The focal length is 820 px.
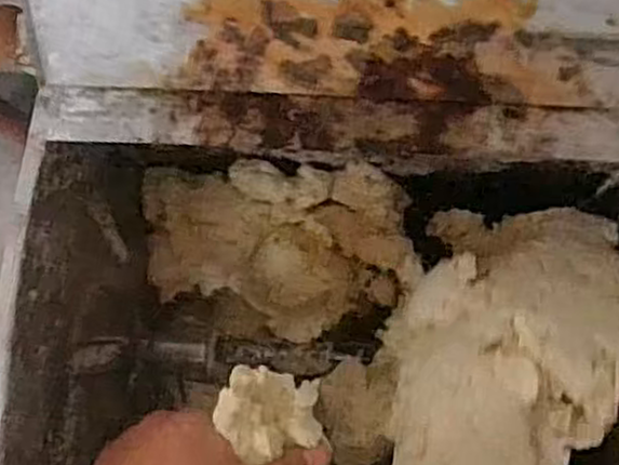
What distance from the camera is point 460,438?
0.52m

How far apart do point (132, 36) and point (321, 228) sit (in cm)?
23.1

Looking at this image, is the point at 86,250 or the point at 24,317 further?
the point at 86,250

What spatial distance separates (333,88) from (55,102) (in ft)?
0.52

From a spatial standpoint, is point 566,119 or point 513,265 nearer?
point 566,119

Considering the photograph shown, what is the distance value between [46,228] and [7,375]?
8.7 cm

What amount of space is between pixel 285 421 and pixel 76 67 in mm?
237

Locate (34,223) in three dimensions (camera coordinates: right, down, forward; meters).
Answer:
(-0.154, -0.005, 0.456)

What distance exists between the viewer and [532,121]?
0.44m

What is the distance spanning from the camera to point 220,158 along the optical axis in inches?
24.13

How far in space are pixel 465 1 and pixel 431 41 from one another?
0.092 ft

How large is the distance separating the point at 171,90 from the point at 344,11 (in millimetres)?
112

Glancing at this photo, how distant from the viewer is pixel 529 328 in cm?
52.1

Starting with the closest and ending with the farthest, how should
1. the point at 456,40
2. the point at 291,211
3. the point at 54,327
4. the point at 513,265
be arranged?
the point at 456,40 < the point at 54,327 < the point at 513,265 < the point at 291,211

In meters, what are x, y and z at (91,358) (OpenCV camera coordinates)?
(-0.149, 0.086, 0.559)

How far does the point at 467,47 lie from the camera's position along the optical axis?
428 millimetres

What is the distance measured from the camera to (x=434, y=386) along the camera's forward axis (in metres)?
0.53

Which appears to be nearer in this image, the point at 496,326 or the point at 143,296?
the point at 496,326

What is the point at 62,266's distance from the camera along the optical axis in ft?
1.64

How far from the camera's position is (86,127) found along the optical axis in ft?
1.50

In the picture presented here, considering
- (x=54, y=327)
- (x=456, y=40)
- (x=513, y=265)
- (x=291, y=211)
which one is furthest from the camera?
(x=291, y=211)

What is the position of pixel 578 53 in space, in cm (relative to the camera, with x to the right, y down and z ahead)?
(14.0, -9.3, 42.5)

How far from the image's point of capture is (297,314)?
663 millimetres
